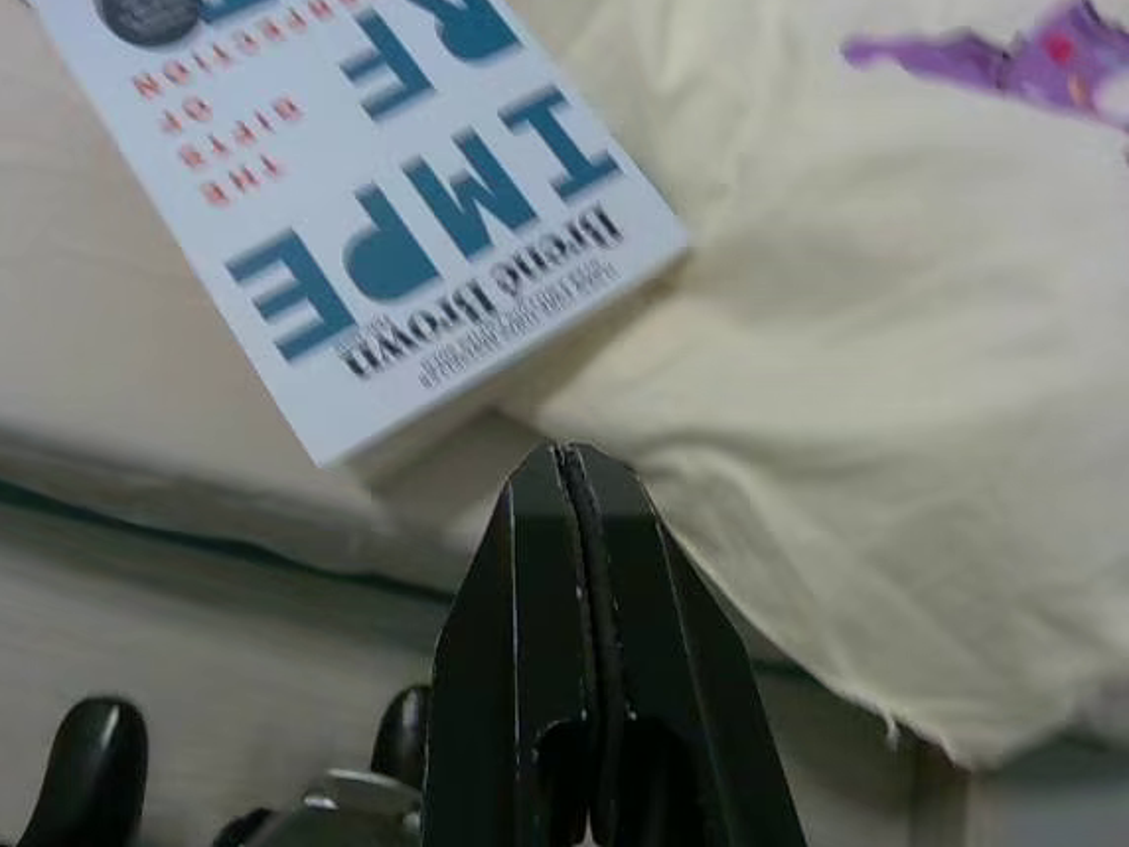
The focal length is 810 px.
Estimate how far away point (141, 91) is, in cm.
26.3
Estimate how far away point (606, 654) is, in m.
0.071
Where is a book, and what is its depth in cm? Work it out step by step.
Location: (385, 184)
Endpoints: (170, 228), (514, 15)
Apparent size = sqrt((514 - 170)^2 + (228 - 15)^2) = 405 px
True size: about 13.5 cm
Depth = focal length * true size / apparent size = 810 * 13.5 / 405 = 27.0 cm
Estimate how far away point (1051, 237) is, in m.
0.217
